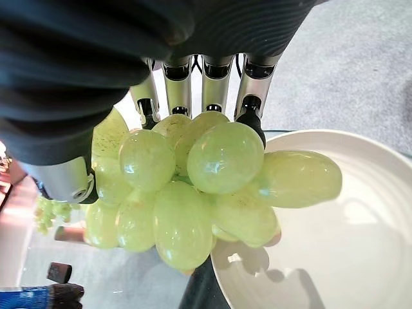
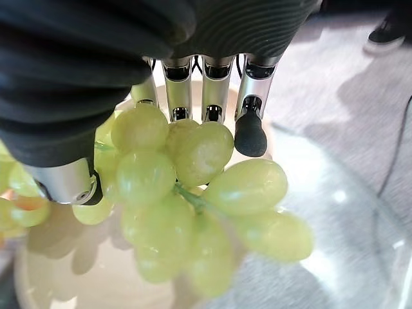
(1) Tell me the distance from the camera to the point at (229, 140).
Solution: 10.2 cm.
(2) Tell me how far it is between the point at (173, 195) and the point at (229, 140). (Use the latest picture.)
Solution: 3.9 cm.
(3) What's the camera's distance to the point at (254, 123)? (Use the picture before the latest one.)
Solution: 12.2 cm.
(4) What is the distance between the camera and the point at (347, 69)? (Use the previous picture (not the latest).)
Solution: 66.4 cm.
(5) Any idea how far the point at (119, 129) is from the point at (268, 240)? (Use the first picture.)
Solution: 9.2 cm.
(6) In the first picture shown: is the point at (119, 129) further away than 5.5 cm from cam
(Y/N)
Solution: Y.
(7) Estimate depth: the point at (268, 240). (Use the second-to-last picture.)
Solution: 10.0 cm.
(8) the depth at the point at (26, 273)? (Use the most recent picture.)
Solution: 16.1 cm.
